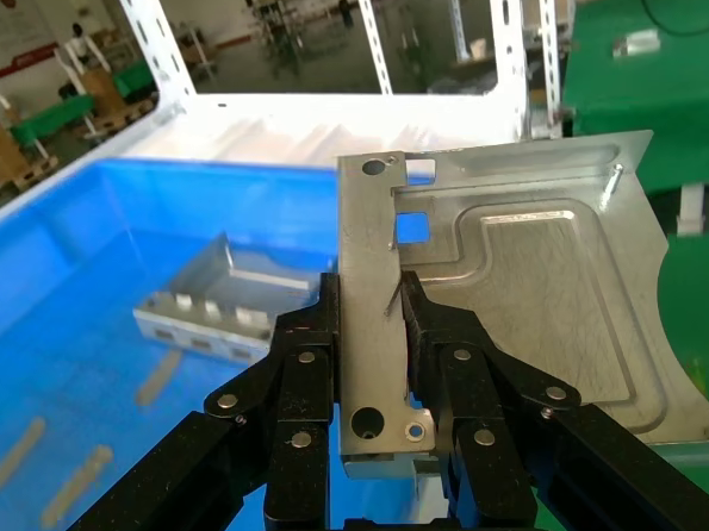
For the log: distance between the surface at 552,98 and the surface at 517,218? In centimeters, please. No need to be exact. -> About 143 centimeters.
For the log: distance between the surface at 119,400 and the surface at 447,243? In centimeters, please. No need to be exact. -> About 23 centimeters.
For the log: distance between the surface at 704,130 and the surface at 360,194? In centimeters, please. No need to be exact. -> About 132 centimeters.
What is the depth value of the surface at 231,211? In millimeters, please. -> About 422 millimeters.
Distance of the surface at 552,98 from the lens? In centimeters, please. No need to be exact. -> About 148 centimeters.
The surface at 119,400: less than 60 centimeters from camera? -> Yes.
